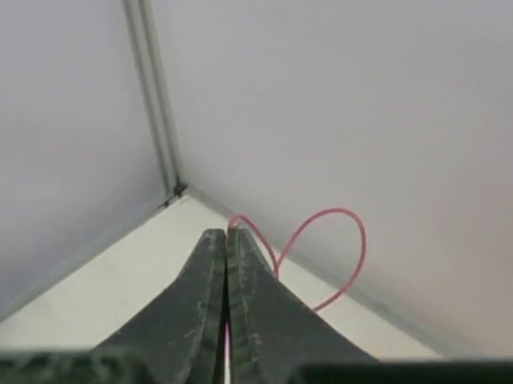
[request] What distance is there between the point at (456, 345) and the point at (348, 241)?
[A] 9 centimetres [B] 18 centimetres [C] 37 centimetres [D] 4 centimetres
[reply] [B] 18 centimetres
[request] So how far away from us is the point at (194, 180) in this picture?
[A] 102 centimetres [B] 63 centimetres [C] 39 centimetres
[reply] [A] 102 centimetres
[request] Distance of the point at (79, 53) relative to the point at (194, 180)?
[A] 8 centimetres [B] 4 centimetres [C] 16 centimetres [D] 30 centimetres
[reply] [D] 30 centimetres
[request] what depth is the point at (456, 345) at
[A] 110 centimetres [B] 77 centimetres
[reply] [B] 77 centimetres
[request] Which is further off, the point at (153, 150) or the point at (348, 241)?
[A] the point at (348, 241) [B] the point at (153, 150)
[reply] [B] the point at (153, 150)
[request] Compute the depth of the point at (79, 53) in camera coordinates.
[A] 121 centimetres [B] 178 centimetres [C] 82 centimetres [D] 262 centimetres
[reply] [C] 82 centimetres
